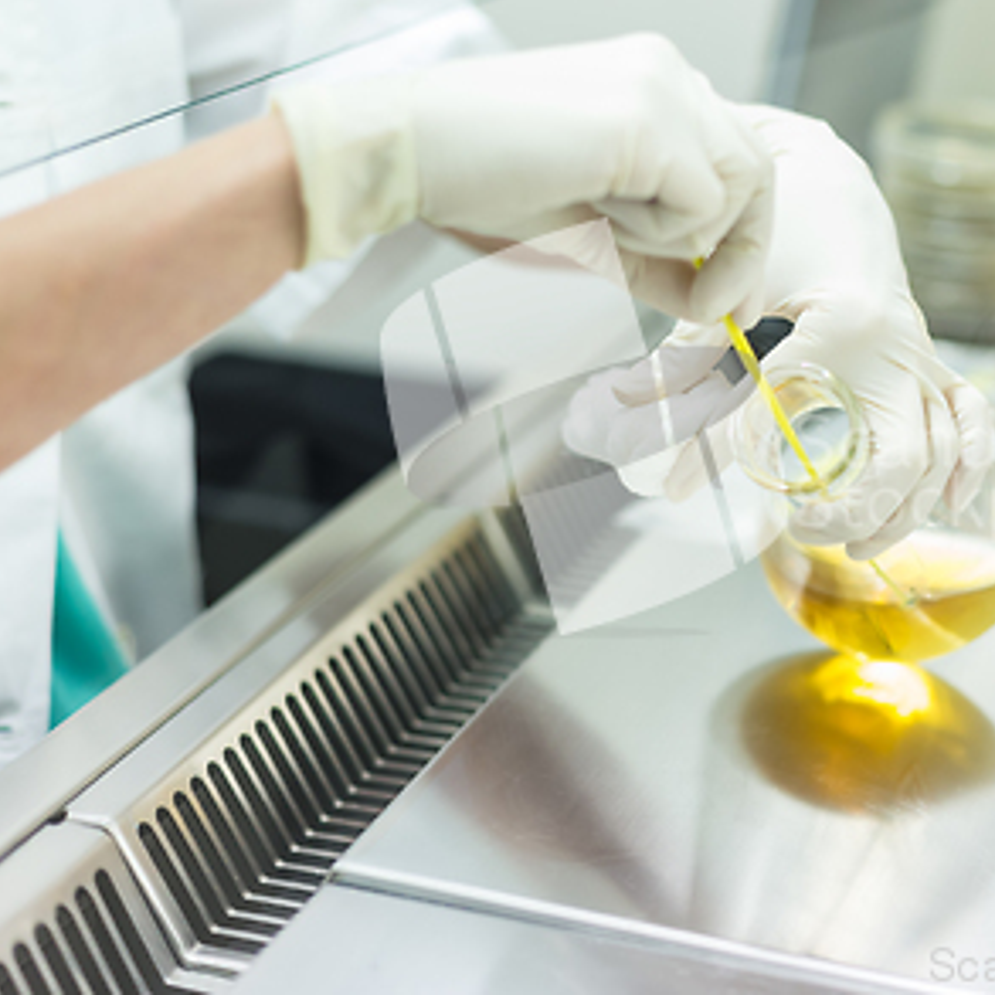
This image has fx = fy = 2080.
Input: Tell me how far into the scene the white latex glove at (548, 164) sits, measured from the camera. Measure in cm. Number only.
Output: 63.0
